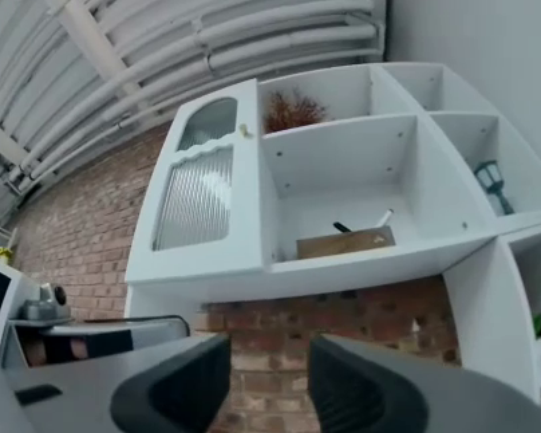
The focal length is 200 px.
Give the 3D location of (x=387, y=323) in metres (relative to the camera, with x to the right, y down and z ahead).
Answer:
(0.320, 0.286, 0.462)

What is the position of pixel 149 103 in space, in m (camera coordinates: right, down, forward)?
(-0.852, -0.813, 1.223)

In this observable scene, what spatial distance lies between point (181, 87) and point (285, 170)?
44.70 inches

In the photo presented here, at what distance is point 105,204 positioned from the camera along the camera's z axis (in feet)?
3.47

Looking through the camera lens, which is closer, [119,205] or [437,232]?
[437,232]

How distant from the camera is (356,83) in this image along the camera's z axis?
2.066ft

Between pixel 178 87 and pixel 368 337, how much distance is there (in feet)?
5.31

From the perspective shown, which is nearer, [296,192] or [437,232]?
[437,232]

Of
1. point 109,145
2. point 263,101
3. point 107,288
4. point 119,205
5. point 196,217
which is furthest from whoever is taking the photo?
point 109,145

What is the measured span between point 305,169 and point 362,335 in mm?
482

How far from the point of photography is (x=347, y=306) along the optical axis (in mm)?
512

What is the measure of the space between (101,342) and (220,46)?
1.42 meters

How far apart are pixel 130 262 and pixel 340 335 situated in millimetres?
547

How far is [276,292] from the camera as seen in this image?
17.17 inches

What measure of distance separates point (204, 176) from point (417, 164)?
52.7cm

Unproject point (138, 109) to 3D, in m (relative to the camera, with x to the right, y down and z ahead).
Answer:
(-0.954, -0.799, 1.243)

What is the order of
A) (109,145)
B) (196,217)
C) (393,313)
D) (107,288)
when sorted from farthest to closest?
(109,145)
(107,288)
(393,313)
(196,217)

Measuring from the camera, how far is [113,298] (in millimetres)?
708

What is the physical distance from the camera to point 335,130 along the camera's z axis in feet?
1.49

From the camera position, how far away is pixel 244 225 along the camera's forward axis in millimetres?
336

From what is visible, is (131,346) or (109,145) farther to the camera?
(109,145)

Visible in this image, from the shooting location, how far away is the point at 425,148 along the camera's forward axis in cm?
40.4

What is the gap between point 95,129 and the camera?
129.4 cm
